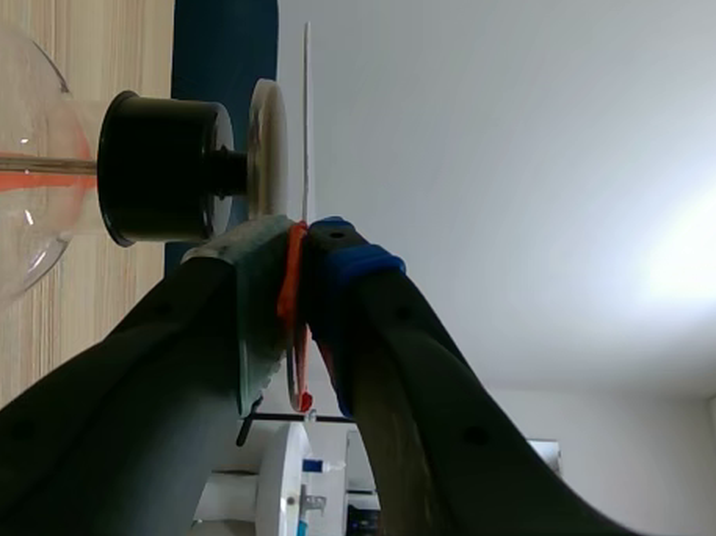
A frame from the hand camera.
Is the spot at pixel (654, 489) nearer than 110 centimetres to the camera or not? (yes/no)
no
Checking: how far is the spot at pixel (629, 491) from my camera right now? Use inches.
Close to 96.8 inches.
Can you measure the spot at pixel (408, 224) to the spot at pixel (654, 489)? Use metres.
Estimated: 1.662 metres.
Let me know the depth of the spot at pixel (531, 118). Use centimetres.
125.4 centimetres or so.
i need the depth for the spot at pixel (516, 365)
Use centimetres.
Its depth is about 238.1 centimetres.
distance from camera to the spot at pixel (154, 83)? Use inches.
Depth: 19.3 inches.
